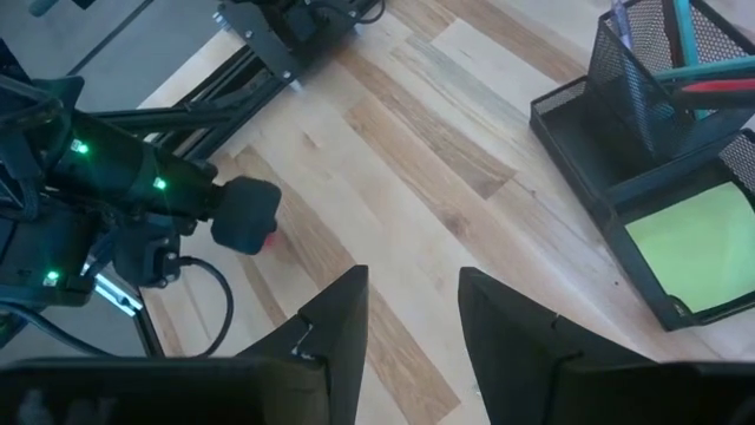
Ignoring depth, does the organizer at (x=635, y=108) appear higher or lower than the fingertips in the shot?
Higher.
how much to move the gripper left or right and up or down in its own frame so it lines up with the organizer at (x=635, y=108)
180 mm to the right, then 30 mm up.
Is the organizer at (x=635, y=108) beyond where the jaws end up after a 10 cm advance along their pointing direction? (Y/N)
Y.
